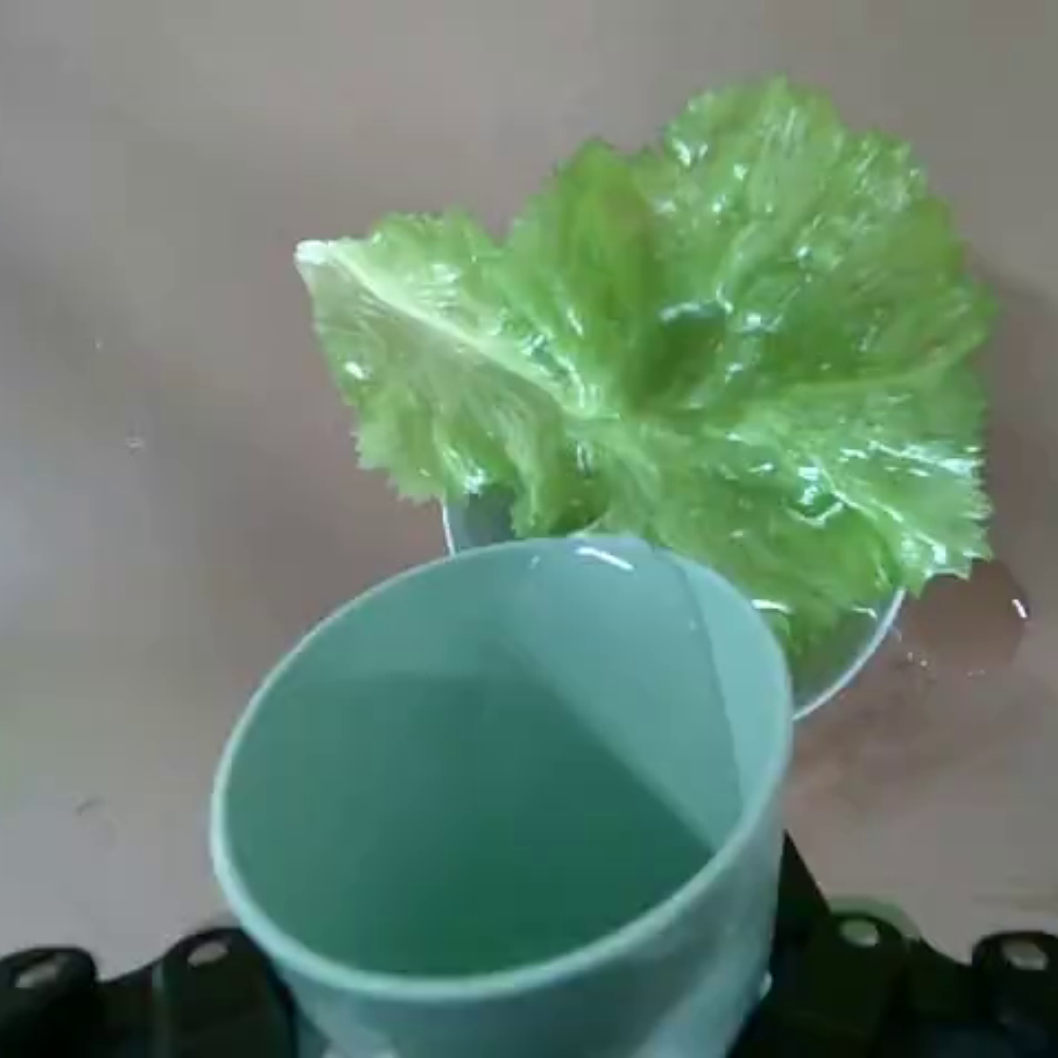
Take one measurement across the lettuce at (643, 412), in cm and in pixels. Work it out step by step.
Actual size ≈ 13.9 cm
Edges: (412, 497), (979, 289)
Size in pixels = √((979 - 412)² + (497 - 289)²) = 604 px
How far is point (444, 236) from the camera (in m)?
0.185
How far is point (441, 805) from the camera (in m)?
0.145
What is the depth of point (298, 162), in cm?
29.0
